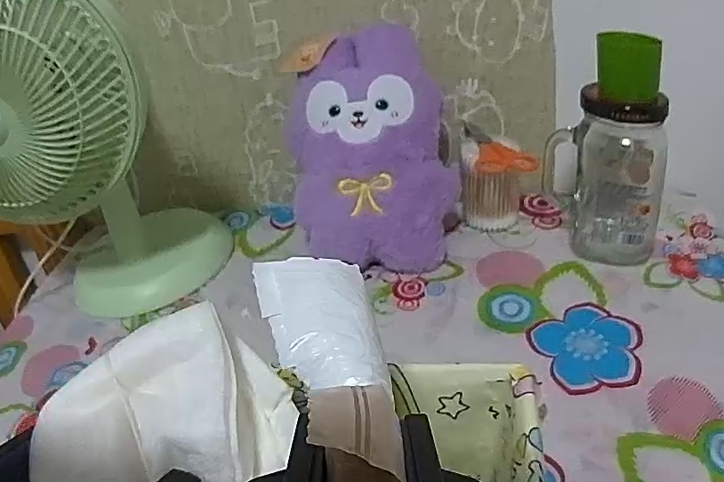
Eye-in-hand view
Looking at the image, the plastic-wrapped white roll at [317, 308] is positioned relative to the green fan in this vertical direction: down.
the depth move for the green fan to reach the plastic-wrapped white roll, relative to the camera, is closer
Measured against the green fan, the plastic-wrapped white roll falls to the right in the image.
